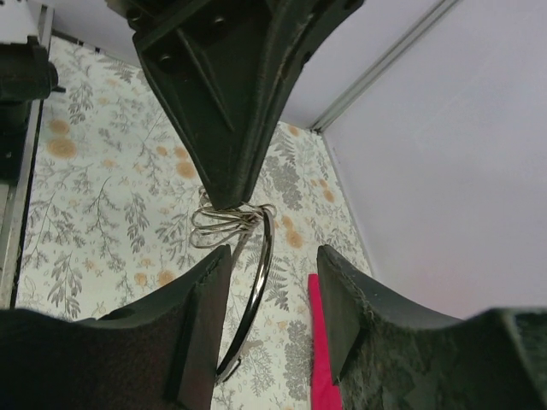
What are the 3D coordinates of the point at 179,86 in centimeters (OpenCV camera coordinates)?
(-4.6, -5.7, 15.6)

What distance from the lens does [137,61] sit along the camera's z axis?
70.1cm

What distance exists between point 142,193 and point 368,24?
0.67 m

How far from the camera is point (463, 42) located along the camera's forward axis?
0.75m

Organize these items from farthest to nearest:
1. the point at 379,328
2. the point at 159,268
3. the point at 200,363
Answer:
the point at 159,268 > the point at 200,363 > the point at 379,328

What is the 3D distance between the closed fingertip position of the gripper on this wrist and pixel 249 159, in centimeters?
4.2

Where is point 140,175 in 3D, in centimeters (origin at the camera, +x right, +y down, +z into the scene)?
(-23.0, -5.6, 56.4)

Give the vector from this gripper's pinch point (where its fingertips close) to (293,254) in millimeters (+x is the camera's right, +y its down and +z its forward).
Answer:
(36, 75, 545)

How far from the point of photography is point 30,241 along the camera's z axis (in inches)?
16.39

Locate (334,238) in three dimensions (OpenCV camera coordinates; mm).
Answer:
(140, 72, 809)

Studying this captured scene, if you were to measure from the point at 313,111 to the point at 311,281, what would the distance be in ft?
1.87

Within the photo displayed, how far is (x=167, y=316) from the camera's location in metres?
0.07

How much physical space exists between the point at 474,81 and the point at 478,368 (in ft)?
2.81

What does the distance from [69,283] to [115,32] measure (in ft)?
1.77

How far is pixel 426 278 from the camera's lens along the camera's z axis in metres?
0.75

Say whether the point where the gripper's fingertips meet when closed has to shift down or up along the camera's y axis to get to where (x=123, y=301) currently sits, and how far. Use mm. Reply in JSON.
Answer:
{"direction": "down", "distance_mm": 107}

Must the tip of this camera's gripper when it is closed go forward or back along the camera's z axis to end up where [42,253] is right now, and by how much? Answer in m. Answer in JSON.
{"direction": "forward", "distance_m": 0.268}

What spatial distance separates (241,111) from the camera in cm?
14.7

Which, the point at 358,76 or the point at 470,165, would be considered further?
the point at 358,76

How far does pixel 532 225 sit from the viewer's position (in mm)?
611

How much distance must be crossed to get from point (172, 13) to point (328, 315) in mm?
136

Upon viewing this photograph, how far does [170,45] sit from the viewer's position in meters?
0.15

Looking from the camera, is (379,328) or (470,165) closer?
(379,328)

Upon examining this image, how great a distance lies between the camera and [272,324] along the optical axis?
0.57m

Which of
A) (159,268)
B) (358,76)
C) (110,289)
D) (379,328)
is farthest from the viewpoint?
(358,76)

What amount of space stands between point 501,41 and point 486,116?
15.9 centimetres
